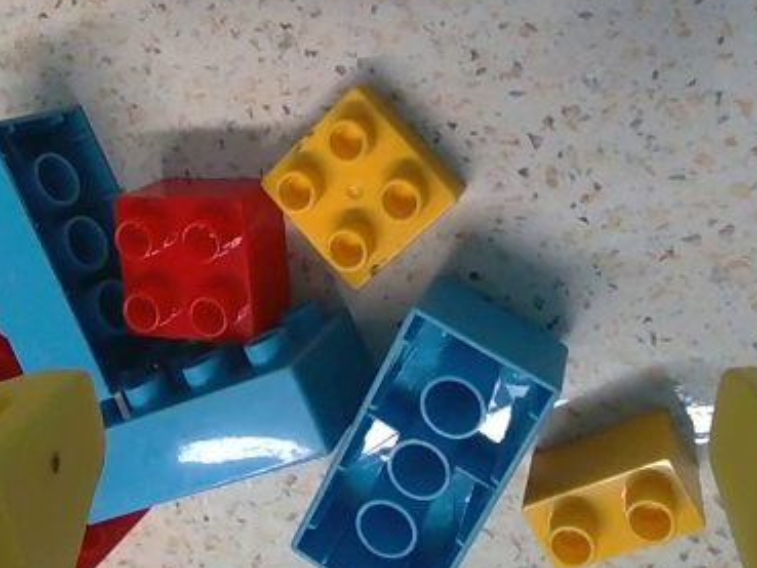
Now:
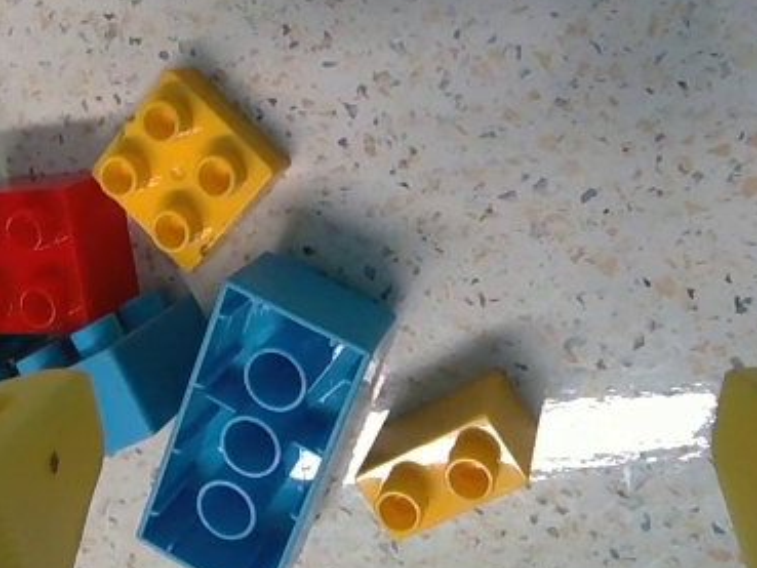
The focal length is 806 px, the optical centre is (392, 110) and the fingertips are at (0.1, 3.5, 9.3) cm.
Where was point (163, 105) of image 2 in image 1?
[349, 124]
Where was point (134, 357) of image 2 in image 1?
[308, 374]
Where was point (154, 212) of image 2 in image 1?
[329, 229]
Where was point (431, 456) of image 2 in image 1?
[604, 493]
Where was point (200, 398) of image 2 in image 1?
[368, 419]
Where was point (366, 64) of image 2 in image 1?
[555, 97]
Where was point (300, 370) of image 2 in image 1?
[481, 400]
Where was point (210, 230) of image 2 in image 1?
[383, 251]
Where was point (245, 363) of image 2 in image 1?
[420, 389]
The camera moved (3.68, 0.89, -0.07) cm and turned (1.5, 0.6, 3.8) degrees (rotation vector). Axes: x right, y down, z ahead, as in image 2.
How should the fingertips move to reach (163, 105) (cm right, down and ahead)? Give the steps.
Same point in image 1: (349, 124)
Lens distortion: small
Corrected for the turn = (349, 124) rotated by (-1.5, -0.6, -3.8) degrees = (342, 148)
Shift in x = 342 - 163 = 179 px
Pixels from centre = 342 - 392 = -50 px
Depth = (focal length * move right - pixels from centre * move ahead) / shift = (806 * 3.68 - (-50) * (-0.07)) / 179 = (2966.08 - 3.5) / 179 = 2962.58 / 179 = 16.6 cm
Right of the camera = (x - centre x) * depth / focal length = (163 - 392) * 16.6 / 806 = -4.7 cm
Down from the camera = (y - centre y) * depth / focal length = (105 - 110) * 16.6 / 806 = -0.1 cm
From the fingertips = (right, down, depth) - fingertips = (-4.7, -0.1, 16.6) - (0.1, 3.5, 9.3) = (-4.8, -3.6, 7.3) cm
Between the fingers? no
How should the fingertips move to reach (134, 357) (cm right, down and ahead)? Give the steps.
Same point in image 1: (308, 374)
Lens distortion: small
Corrected for the turn = (308, 374) rotated by (-1.5, -0.6, -3.8) degrees = (317, 403)
Shift in x = 317 - 134 = 183 px
Pixels from centre = 317 - 392 = -75 px
Depth = (focal length * move right - pixels from centre * move ahead) / shift = (806 * 3.68 - (-75) * (-0.07)) / 183 = (2966.08 - 5.25) / 183 = 2960.83 / 183 = 16.2 cm
Right of the camera = (x - centre x) * depth / focal length = (134 - 392) * 16.2 / 806 = -5.2 cm
Down from the camera = (y - centre y) * depth / focal length = (357 - 110) * 16.2 / 806 = 5.0 cm
From the fingertips = (right, down, depth) - fingertips = (-5.2, 5.0, 16.2) - (0.1, 3.5, 9.3) = (-5.3, 1.5, 6.9) cm
Between the fingers? no
